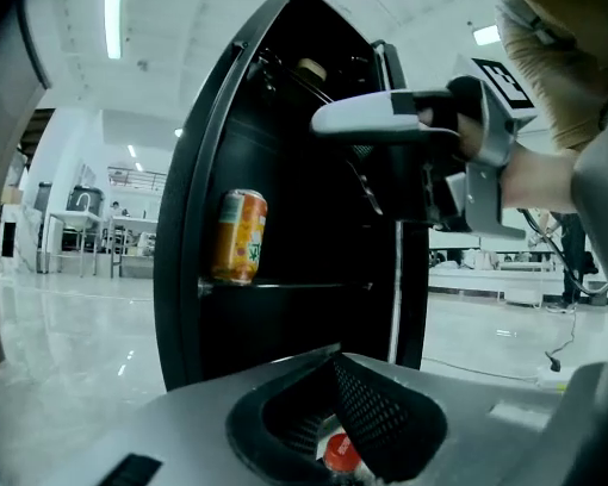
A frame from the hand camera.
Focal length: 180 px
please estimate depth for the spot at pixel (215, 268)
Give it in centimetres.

19.9 centimetres

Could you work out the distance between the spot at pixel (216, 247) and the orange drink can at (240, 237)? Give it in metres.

0.031 metres

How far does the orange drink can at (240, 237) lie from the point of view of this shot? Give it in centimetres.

20.2 centimetres

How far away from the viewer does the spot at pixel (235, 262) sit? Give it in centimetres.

19.8 centimetres

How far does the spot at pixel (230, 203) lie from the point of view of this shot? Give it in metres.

0.203 metres

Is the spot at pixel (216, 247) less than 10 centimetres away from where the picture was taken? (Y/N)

N

